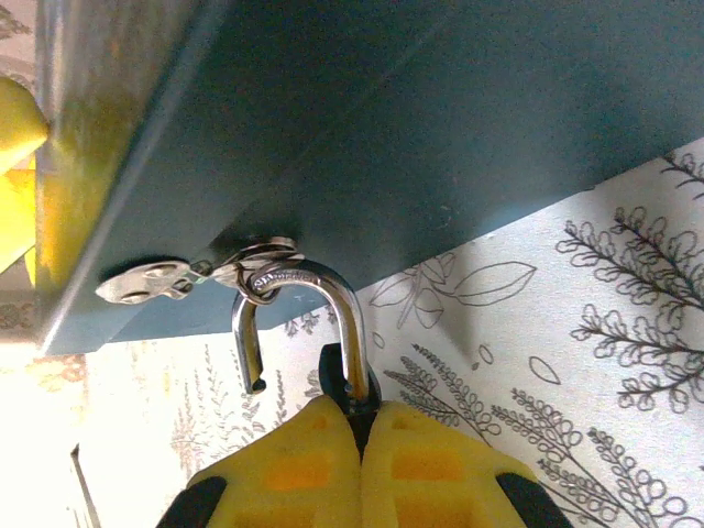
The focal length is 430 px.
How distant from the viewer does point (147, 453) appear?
0.972 feet

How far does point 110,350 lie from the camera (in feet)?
1.309

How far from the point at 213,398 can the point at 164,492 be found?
0.355 ft

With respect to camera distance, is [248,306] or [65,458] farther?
[65,458]

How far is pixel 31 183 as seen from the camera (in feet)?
0.639

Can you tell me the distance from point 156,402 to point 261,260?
0.250 meters

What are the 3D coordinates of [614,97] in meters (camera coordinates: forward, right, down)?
(0.053, 0.033, -0.021)

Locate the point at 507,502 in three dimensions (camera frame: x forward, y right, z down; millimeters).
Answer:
(57, 20, 32)

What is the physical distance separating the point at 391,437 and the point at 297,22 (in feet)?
0.214

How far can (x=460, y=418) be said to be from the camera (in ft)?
0.327

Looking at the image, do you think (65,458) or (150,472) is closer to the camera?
(150,472)

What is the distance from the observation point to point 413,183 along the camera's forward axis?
0.067m

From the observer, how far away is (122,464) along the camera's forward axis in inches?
13.85

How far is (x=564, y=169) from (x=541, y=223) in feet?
0.058

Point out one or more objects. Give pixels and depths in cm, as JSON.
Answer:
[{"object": "padlock", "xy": [350, 330], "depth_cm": 8.7}, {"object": "hasp", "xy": [149, 284], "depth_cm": 7.1}, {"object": "blue swirl-painted tin", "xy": [363, 121], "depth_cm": 5.0}]

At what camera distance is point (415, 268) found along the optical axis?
11.2 cm

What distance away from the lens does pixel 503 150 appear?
0.203ft
